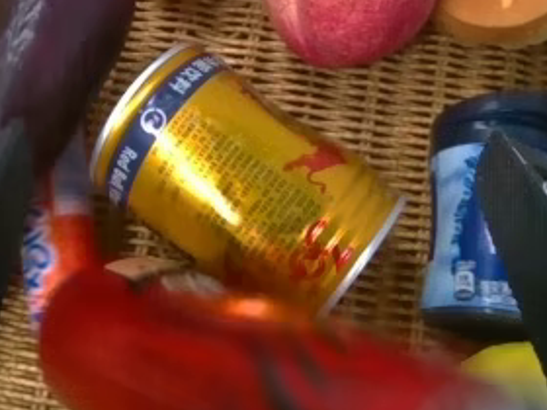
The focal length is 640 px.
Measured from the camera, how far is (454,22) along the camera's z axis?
26.4 cm

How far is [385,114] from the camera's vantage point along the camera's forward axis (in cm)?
28.4

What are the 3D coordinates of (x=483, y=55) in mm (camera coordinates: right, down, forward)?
(94, -68, 296)

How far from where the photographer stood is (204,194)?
0.657 feet

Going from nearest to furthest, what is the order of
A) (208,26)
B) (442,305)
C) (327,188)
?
(327,188)
(442,305)
(208,26)

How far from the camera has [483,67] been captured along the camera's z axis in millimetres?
295

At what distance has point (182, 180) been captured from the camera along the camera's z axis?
7.91 inches

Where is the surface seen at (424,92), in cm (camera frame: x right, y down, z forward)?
(6.7, -5.0, 28.9)

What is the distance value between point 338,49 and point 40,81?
0.113 metres

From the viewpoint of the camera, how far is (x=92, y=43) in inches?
8.31

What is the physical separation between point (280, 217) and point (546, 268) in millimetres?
98

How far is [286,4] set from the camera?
244mm

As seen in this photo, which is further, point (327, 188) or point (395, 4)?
point (395, 4)

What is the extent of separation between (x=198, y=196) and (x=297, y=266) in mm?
38

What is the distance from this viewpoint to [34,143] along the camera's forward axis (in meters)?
0.202

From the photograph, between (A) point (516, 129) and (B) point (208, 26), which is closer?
(A) point (516, 129)

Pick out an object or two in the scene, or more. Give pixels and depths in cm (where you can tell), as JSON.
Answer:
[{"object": "red can", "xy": [268, 397]}, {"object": "blue tub", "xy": [460, 221], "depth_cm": 22.8}]
